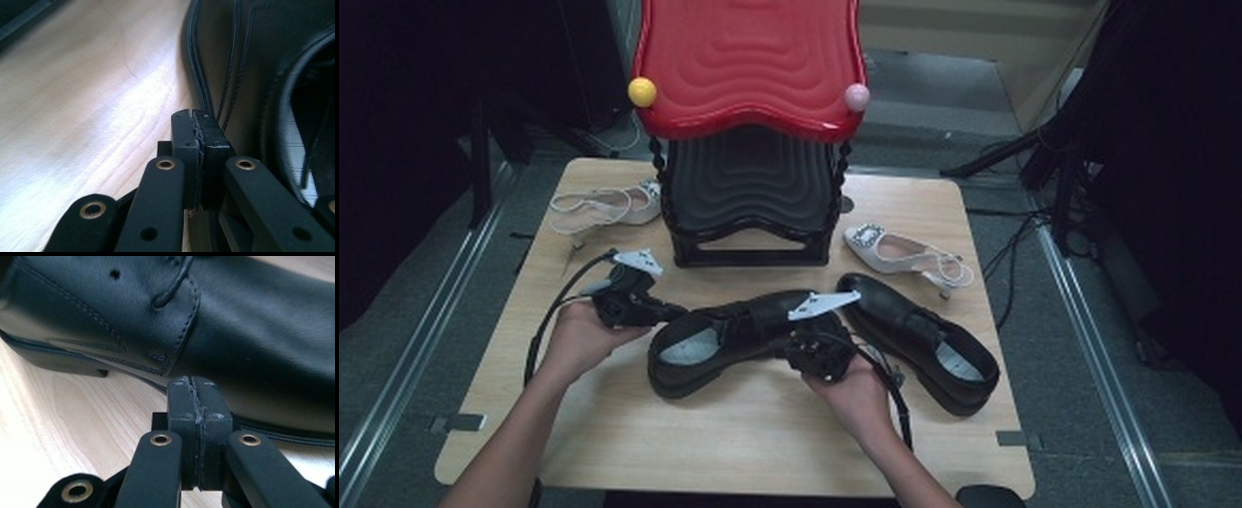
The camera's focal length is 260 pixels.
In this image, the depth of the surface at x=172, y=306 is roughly 12.7 cm.
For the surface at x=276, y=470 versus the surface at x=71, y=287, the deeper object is the surface at x=71, y=287.
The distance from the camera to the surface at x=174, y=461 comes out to 6.5 cm.
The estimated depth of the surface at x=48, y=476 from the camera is 16.3 cm.
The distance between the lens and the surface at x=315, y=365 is 9.8 cm.
